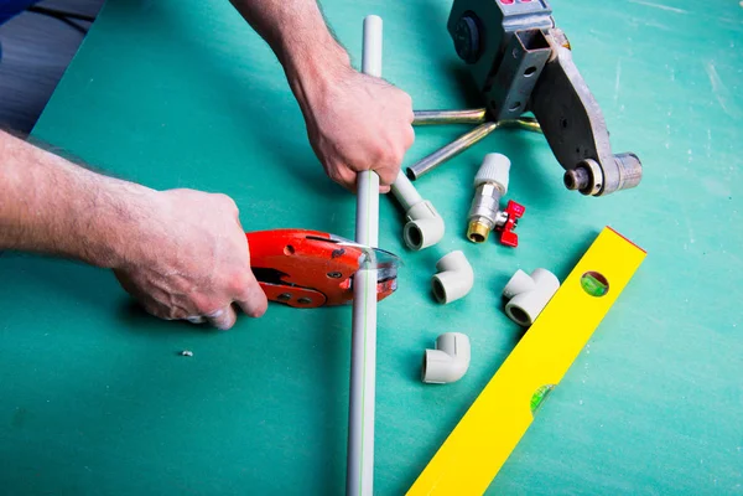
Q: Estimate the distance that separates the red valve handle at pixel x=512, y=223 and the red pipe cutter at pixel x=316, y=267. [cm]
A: Roughly 22cm.
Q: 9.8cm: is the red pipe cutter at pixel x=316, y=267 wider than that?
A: no
